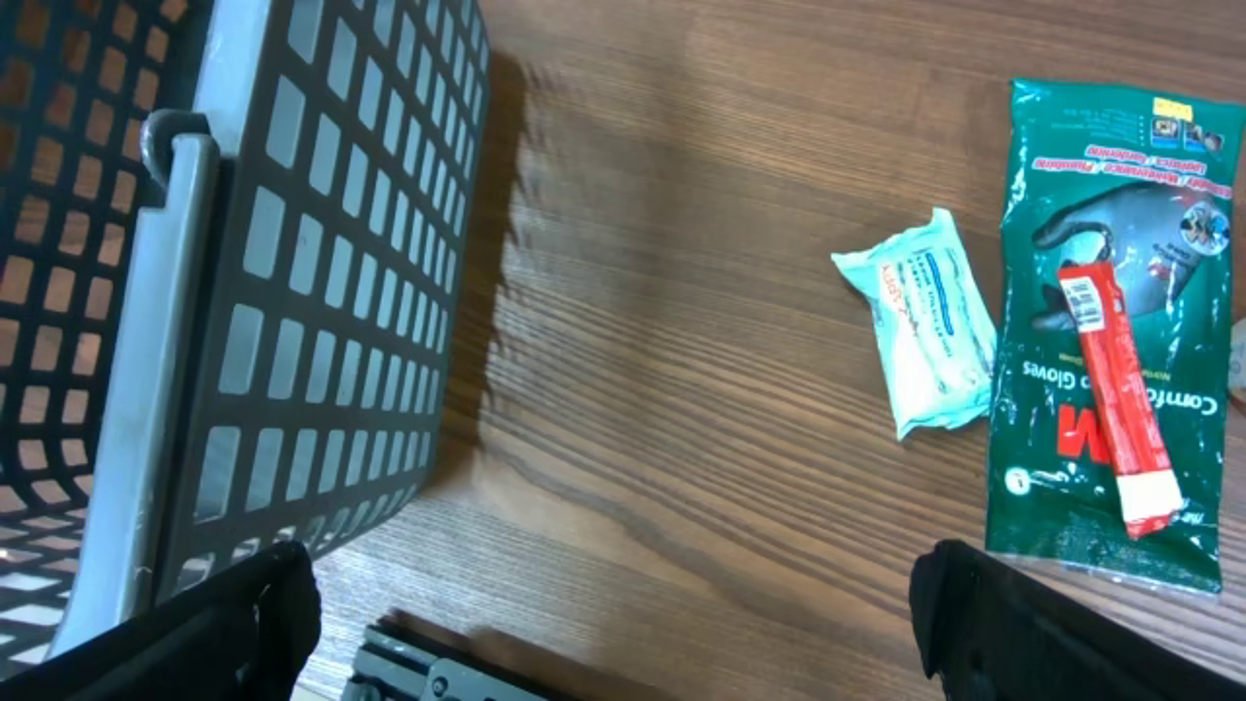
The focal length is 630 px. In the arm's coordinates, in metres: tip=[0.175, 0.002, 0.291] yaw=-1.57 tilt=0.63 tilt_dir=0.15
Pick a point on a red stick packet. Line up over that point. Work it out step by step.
Red stick packet: pixel (1149, 487)
Going straight down, the gripper lands at: (673, 487)
Gap right in the image: about 0.263 m
Gap up in the image: about 0.004 m
Image right, in the arm's axes = (cos(yaw), sin(yaw)) = (cos(-1.57), sin(-1.57)) = (0.001, -1.000)
Image up, in the arm's axes = (-sin(yaw), cos(yaw)) = (1.000, 0.001)
Move = gap right * image right + gap up * image up = 0.263 * (0.001, -1.000) + 0.004 * (1.000, 0.001) = (0.004, -0.263) m
New position = tip + move = (0.175, 0.002) + (0.004, -0.263) = (0.179, -0.261) m
Length of the move = sqrt(0.004^2 + (-0.263)^2) = 0.263 m
Lined up before the move (within 0.02 m)? 0.263 >= 0.02, so no
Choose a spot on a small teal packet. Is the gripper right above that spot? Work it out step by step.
Small teal packet: pixel (910, 273)
Going straight down, the gripper lands at: (673, 487)
Gap right in the image: about 0.137 m
Gap up in the image: about 0.124 m
Image right, in the arm's axes = (cos(yaw), sin(yaw)) = (cos(-1.57), sin(-1.57)) = (0.001, -1.000)
Image up, in the arm's axes = (-sin(yaw), cos(yaw)) = (1.000, 0.001)
Move = gap right * image right + gap up * image up = 0.137 * (0.001, -1.000) + 0.124 * (1.000, 0.001) = (0.124, -0.137) m
New position = tip + move = (0.175, 0.002) + (0.124, -0.137) = (0.299, -0.135) m
Length of the move = sqrt(0.124^2 + (-0.137)^2) = 0.185 m
Lined up (within 0.02 m)? 0.185 >= 0.02, so no
